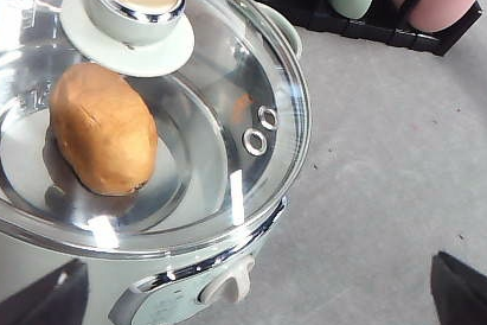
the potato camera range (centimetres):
33.1
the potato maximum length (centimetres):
8.7
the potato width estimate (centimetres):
6.1
